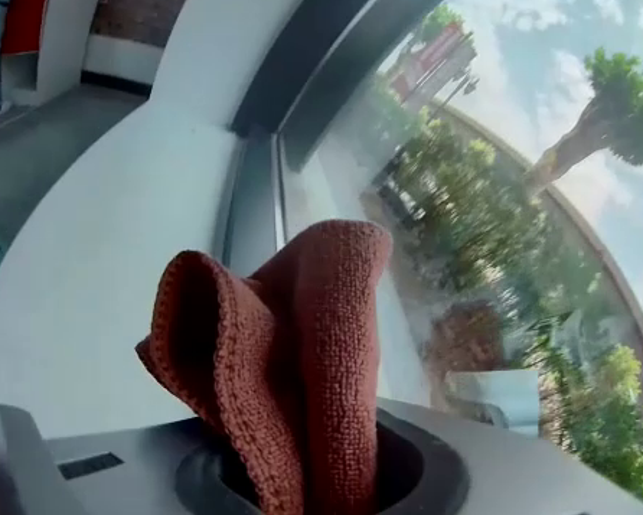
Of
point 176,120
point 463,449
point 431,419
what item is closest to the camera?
point 463,449

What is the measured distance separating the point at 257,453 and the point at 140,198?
1.402 feet

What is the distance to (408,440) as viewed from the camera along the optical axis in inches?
2.05

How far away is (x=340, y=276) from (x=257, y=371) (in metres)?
0.043

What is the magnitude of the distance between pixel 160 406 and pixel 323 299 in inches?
10.56

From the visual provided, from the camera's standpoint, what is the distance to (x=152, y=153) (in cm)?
37.7

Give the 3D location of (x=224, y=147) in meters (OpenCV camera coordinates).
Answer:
(-0.249, -0.286, 0.519)

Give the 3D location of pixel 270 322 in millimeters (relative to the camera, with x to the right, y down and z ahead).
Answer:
(-19, 24, 77)

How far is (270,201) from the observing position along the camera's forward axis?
39.3cm

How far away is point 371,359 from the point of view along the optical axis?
0.214 ft

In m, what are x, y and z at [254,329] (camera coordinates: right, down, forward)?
(-0.023, 0.024, 0.070)

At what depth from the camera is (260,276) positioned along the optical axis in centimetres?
10.2

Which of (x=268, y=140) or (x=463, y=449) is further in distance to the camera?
(x=268, y=140)

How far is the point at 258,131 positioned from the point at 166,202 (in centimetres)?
35.3

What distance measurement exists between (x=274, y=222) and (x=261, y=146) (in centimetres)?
29.4

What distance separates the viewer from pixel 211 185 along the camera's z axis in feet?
1.394

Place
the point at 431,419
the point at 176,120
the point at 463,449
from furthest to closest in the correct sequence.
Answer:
the point at 176,120, the point at 431,419, the point at 463,449

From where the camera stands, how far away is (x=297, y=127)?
0.597 meters

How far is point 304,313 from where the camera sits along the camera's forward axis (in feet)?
0.236

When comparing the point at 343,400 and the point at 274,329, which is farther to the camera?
the point at 274,329

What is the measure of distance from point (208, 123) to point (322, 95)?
1.050 feet

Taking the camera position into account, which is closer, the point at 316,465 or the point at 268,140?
the point at 316,465

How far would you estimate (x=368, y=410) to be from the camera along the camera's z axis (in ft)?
0.190
